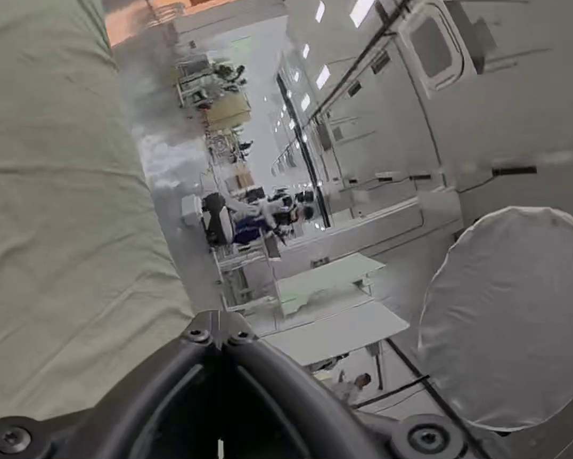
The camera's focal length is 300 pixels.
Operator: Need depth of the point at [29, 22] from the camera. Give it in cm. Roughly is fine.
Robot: 31 cm
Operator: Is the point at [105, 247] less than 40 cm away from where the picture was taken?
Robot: no
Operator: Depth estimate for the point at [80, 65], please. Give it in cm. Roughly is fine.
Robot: 52 cm
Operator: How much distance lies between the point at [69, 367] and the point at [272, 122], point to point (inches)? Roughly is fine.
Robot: 285 in
